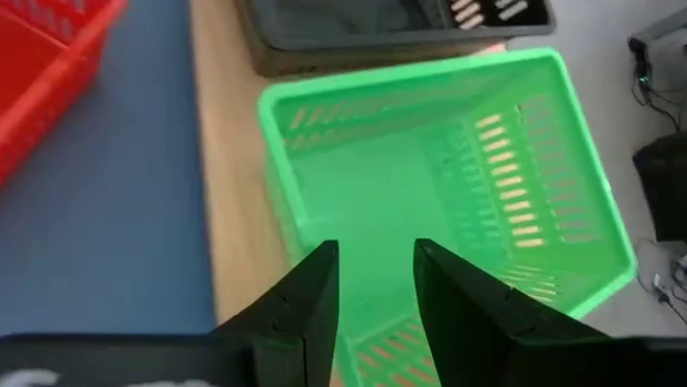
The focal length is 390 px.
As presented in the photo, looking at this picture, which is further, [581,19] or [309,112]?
[581,19]

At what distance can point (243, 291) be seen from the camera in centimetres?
16.1

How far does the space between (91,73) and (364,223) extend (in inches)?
5.84

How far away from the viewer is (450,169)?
225mm

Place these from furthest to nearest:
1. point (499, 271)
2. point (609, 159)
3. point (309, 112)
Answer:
point (609, 159) > point (499, 271) > point (309, 112)

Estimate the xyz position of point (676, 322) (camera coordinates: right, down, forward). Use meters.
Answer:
(1.744, 0.676, 2.040)

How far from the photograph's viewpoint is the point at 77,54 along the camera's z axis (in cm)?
13.7

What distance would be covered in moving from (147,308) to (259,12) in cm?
14.5

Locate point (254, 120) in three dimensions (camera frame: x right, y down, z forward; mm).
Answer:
(-40, -33, 175)

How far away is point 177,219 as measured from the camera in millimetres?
198

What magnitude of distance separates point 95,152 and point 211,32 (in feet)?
0.268

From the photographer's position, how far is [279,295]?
0.234ft

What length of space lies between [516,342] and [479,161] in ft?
0.601

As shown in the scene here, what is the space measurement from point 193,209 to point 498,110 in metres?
0.172

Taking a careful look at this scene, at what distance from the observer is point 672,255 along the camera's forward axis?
2130 millimetres

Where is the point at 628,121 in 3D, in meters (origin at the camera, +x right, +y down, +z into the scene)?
(1.593, -0.400, 2.164)

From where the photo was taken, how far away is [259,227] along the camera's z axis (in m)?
0.168

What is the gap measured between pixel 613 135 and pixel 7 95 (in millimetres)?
2494

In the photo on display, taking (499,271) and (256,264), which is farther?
(499,271)

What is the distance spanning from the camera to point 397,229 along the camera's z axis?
208 mm

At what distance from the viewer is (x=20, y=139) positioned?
0.143 meters

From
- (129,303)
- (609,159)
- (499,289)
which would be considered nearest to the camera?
(499,289)
